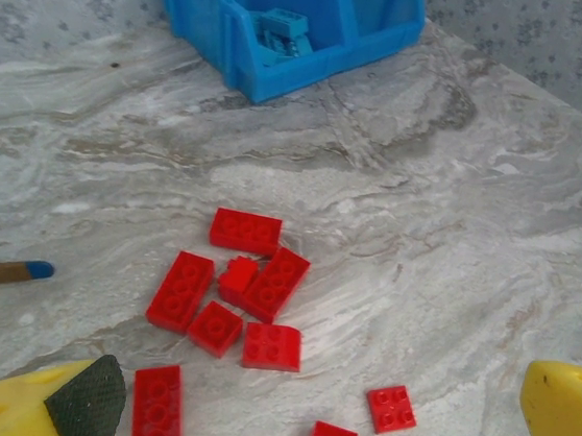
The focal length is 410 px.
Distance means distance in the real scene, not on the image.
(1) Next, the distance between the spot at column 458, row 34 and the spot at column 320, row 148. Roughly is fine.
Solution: approximately 50 cm
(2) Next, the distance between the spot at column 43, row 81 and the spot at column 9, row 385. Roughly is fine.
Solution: approximately 53 cm
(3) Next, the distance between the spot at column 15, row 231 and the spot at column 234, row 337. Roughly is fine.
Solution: approximately 23 cm
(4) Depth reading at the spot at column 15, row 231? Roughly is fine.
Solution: approximately 38 cm
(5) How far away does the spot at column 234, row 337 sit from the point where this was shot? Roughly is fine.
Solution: approximately 33 cm
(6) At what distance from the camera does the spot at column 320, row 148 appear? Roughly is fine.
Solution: approximately 49 cm
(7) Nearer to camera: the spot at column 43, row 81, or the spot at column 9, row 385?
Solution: the spot at column 9, row 385
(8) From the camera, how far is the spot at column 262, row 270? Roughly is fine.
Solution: approximately 38 cm
